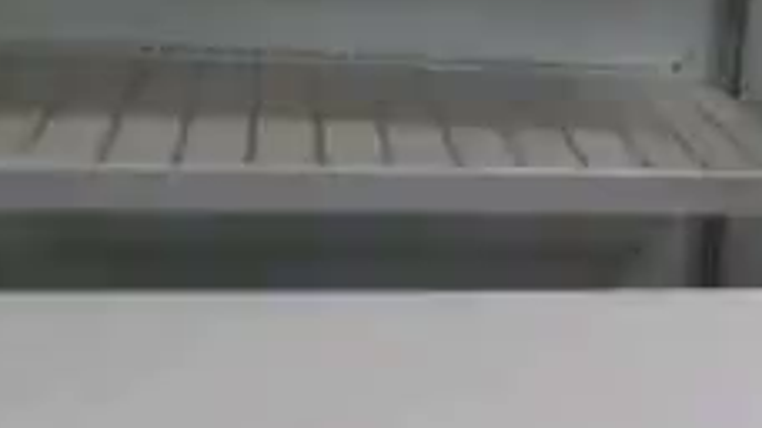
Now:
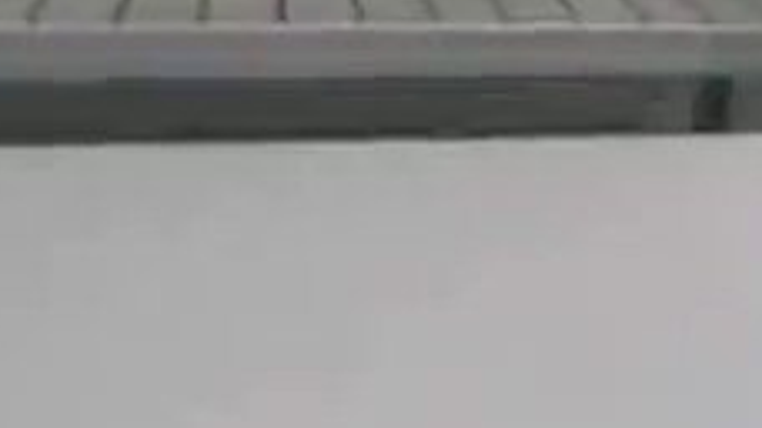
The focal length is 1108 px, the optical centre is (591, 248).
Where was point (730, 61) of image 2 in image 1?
[724, 203]
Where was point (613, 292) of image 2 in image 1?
out of view
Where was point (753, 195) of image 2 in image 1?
[720, 346]
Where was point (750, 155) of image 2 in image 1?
[721, 309]
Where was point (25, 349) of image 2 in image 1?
out of view
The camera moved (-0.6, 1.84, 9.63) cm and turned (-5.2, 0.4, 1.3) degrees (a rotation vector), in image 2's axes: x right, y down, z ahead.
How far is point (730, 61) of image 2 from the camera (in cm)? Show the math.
Match in image 1: (724, 203)
Lens distortion: small
With the camera's turn undone = (724, 203) rotated by (5.2, -0.4, -1.3) degrees = (715, 99)
Parallax in y = 99 - 61 = 38 px
Pixels from centre = 99 - 248 = -149 px
Depth = (focal length * move down - pixels from centre * move ahead) / parallax = (1108 * 1.84 - (-149) * 9.63) / 38 = (2038.72 - (-1434.87)) / 38 = 3473.59 / 38 = 91.4 cm
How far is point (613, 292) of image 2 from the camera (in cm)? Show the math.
Match in image 1: out of view, so can't triangulate
Depth: about 36.6 cm
